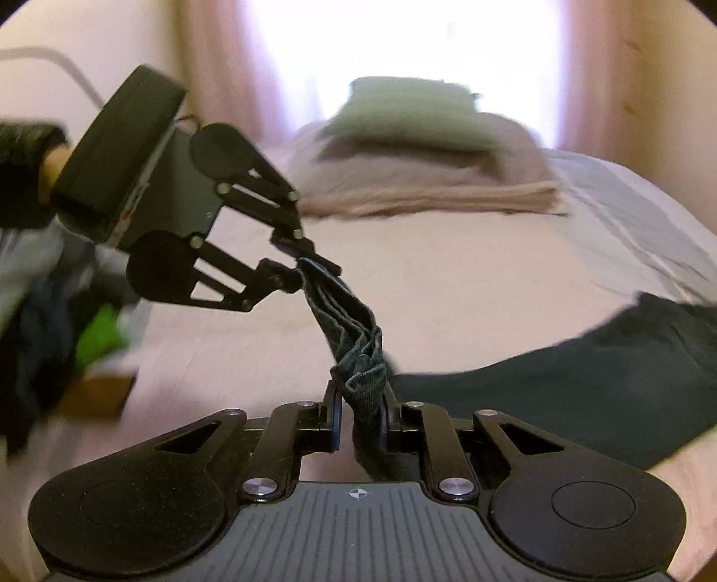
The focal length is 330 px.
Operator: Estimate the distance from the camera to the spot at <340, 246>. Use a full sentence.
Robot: Looking through the camera, the spot at <340, 246> is about 62.5 centimetres away.
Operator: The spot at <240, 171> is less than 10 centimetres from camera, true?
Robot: nope
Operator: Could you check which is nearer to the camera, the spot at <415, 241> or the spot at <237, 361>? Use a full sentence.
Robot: The spot at <415, 241> and the spot at <237, 361> differ in depth, and the closer of them is the spot at <237, 361>.
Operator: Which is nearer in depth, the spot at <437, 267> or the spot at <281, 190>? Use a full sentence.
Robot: Between the spot at <437, 267> and the spot at <281, 190>, the one more in the foreground is the spot at <281, 190>.
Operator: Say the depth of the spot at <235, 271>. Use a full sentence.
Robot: The spot at <235, 271> appears at a camera distance of 22.4 centimetres.
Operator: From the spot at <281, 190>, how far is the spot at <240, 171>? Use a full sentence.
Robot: Going straight from the spot at <281, 190> to the spot at <240, 171> covers 3.2 centimetres.
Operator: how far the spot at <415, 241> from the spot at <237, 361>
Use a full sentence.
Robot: distance from the spot at <415, 241> to the spot at <237, 361> is roughly 39.3 centimetres
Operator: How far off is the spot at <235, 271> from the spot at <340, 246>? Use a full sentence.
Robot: The distance of the spot at <340, 246> from the spot at <235, 271> is about 41.5 centimetres.
